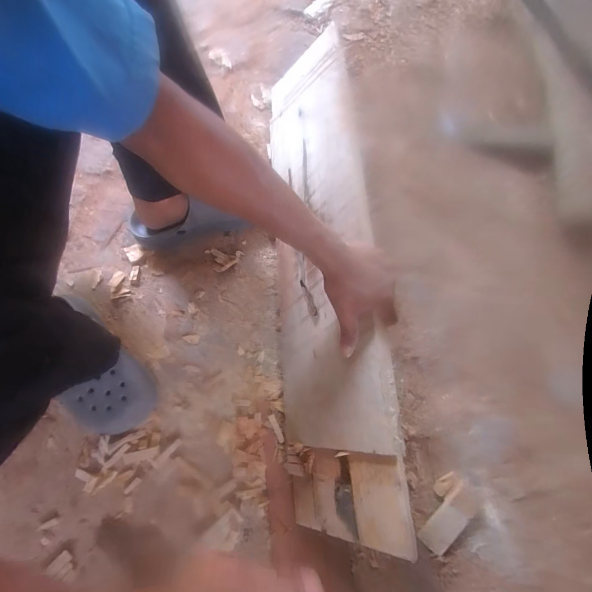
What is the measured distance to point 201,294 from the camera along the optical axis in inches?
22.11

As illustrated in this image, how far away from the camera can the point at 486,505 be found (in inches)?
18.95

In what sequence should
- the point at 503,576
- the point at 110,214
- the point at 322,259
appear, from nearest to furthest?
1. the point at 322,259
2. the point at 503,576
3. the point at 110,214

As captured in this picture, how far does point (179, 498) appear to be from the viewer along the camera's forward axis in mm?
470

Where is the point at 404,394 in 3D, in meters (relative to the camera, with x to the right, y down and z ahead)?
(0.183, 0.167, 0.527)

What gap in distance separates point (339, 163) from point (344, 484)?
467 mm

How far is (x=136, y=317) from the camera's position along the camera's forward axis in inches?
22.19

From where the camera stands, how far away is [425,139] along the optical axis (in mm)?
674

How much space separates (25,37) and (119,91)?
55mm

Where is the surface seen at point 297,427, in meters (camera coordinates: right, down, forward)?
(0.002, 0.198, 0.469)

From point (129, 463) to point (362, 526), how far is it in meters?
0.354

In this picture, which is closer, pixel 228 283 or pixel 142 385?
pixel 142 385

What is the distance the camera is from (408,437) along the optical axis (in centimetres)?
50.4

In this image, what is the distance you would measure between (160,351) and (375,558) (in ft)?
1.525

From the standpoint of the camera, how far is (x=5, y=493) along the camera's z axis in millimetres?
476

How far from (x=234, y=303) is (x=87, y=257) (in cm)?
30.9

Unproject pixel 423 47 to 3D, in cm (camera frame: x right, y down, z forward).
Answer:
(31.6, -61.8, 77.9)

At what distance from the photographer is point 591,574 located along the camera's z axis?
0.472 meters

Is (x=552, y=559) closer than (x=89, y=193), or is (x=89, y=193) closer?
(x=552, y=559)

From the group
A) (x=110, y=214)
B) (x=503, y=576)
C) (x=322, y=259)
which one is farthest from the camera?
(x=110, y=214)

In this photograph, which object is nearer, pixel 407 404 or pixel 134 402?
pixel 134 402

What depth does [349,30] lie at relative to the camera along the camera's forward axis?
2.538 feet

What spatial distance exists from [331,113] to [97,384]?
22.60 inches
